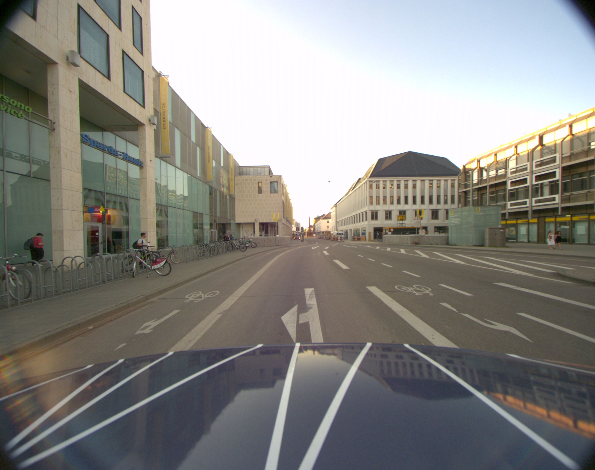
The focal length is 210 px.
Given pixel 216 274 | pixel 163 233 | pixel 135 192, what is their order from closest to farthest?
pixel 216 274 < pixel 135 192 < pixel 163 233

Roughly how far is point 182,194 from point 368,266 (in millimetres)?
23222

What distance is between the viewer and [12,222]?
33.3 feet

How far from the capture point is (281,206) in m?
44.3

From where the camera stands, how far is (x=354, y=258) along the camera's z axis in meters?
12.6

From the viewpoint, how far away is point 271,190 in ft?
147

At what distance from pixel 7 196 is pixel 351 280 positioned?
636 inches

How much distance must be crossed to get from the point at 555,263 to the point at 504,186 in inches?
954

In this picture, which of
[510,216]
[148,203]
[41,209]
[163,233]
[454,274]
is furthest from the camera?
[510,216]

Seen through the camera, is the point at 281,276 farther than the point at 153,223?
No

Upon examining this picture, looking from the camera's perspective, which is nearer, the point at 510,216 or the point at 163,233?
the point at 163,233

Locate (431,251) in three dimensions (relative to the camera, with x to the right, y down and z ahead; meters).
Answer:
(10.40, 1.28, 16.32)

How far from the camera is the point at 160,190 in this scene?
68.3 feet

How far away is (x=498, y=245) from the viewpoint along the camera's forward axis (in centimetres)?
1997

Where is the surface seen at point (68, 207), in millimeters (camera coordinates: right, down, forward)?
(-10356, -1249, 9567)

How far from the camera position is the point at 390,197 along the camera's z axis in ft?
145

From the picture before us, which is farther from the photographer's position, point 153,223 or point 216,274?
point 153,223

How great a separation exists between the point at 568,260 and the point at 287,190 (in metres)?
43.6

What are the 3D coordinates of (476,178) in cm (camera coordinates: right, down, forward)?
(2914, -924, 3428)

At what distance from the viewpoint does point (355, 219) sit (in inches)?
2144

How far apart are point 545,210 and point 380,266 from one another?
1101 inches

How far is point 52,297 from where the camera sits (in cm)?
605

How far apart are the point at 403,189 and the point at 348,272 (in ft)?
138
